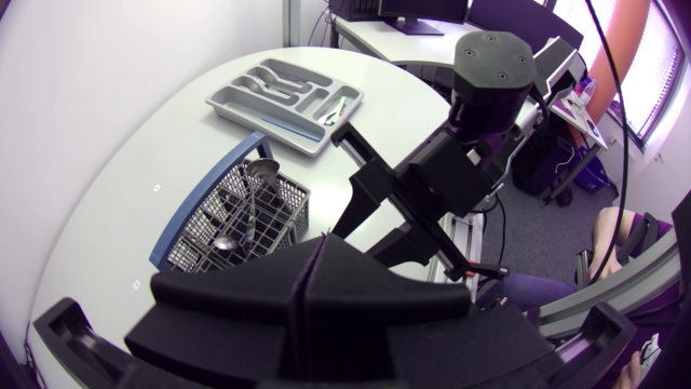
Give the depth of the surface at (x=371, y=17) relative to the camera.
1.200 metres
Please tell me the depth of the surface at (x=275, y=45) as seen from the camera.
1.188 metres
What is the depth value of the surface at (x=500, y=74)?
0.110 metres
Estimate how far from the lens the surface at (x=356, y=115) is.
0.661 metres
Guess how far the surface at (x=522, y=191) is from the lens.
1.467 metres
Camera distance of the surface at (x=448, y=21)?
1.168 metres
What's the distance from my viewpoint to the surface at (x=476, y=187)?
0.123 metres
